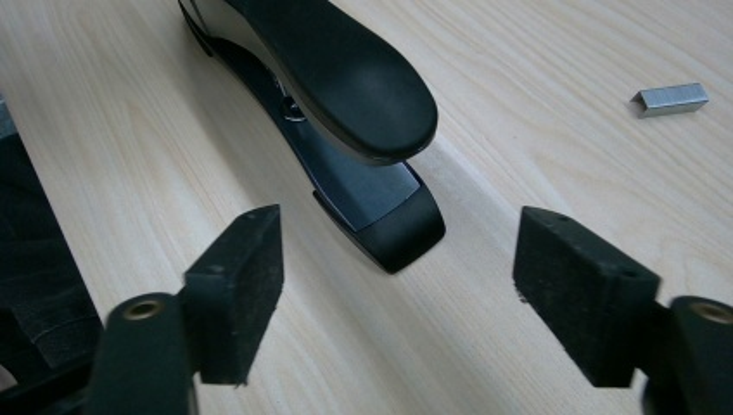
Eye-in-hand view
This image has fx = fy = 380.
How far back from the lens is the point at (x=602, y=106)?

8.8 in

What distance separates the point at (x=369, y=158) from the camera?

4.5 in

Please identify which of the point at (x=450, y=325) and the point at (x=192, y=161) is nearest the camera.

the point at (x=450, y=325)

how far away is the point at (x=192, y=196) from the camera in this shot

8.6 in

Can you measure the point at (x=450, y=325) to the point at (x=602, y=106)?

6.3 in

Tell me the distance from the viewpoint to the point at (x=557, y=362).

6.9 in

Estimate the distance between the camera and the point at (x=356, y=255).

7.9 in

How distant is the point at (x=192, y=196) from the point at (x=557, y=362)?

8.3 in

